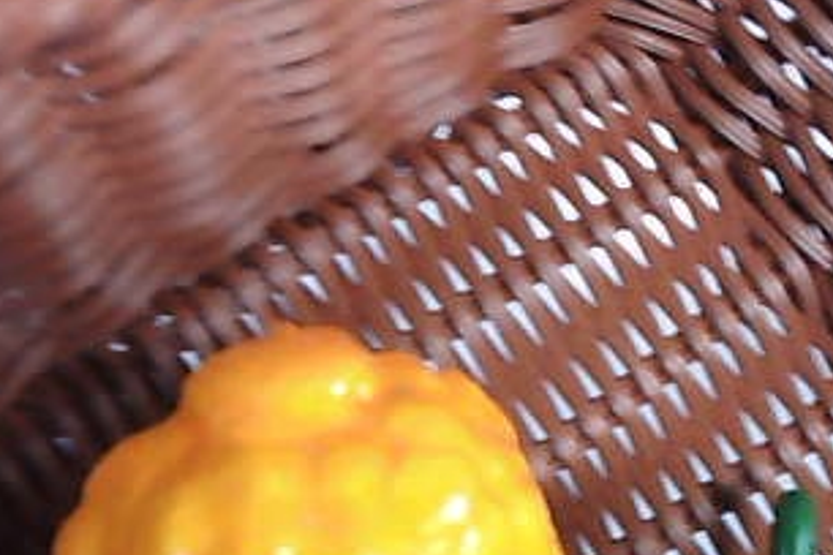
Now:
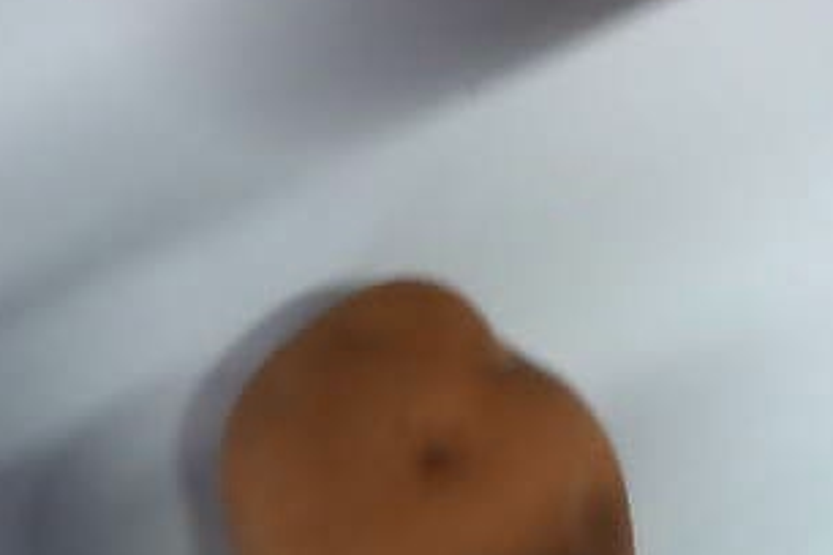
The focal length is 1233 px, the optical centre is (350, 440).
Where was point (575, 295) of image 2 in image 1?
out of view
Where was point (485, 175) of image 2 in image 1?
out of view
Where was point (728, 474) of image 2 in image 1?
out of view
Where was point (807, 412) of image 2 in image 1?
out of view
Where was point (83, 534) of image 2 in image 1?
out of view
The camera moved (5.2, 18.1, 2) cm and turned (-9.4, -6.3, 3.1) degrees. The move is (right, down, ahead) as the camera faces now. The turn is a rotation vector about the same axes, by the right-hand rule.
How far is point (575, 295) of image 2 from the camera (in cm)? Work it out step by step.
Match in image 1: out of view, so can't triangulate
Depth by eye ≈ 25.2 cm
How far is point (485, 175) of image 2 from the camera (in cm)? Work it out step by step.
Match in image 1: out of view, so can't triangulate
Depth by eye ≈ 25.2 cm
